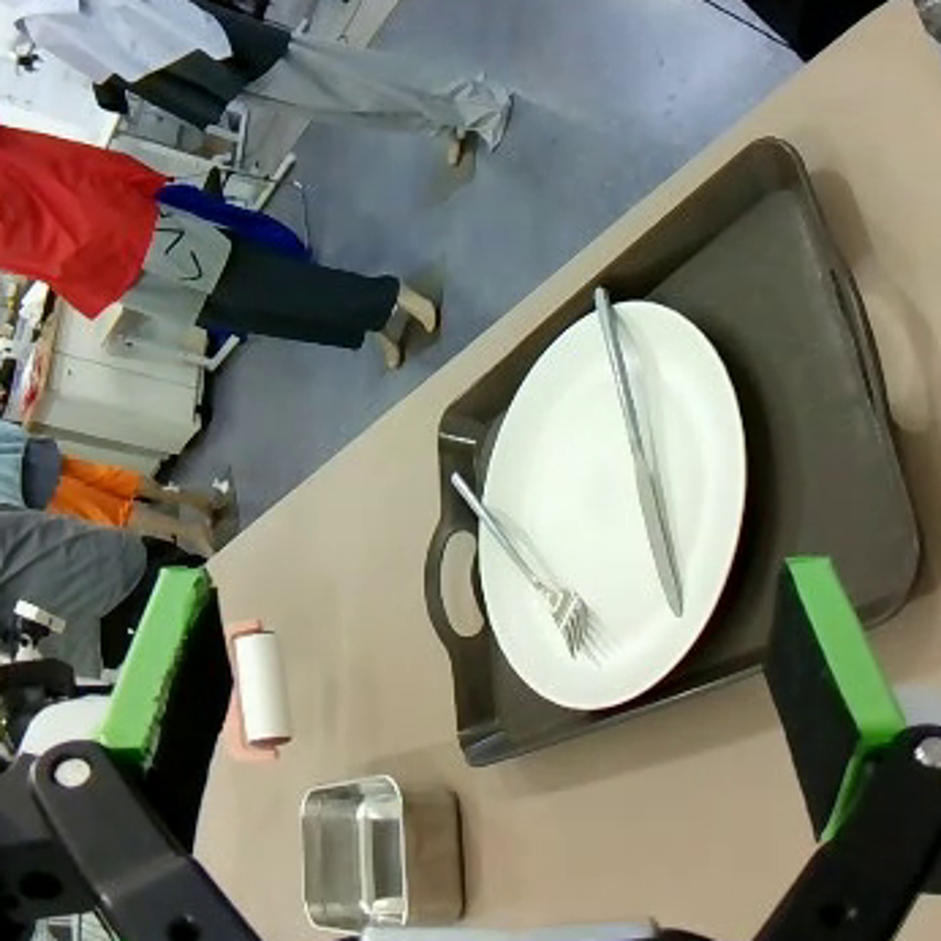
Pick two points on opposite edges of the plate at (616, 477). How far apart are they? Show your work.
Real size ≈ 25.2 cm
Opposite edges: (594, 708), (631, 307)
Size in pixels = √((631 - 594)² + (708 - 307)²) = 403 px
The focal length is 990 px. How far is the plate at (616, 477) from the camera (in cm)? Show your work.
Distance = focal length × real size / size in pixels = 990 × 25.2 / 403 = 61.9 cm
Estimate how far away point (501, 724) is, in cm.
66.2
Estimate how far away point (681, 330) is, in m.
0.589
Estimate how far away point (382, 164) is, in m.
3.398
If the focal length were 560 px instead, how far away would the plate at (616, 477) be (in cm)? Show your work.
Distance = focal length × real size / size in pixels = 560 × 25.2 / 403 = 35.0 cm
